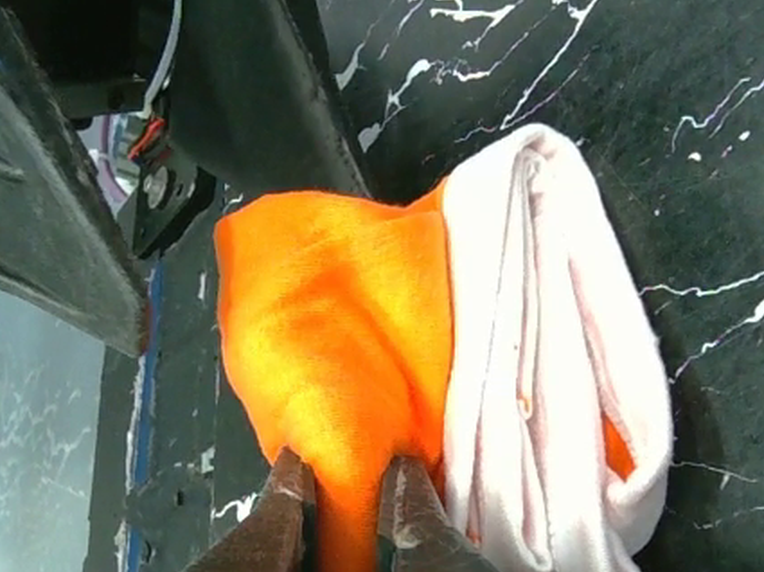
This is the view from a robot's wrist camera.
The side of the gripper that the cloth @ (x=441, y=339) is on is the right.
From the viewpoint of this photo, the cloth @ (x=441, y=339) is 144 mm away.
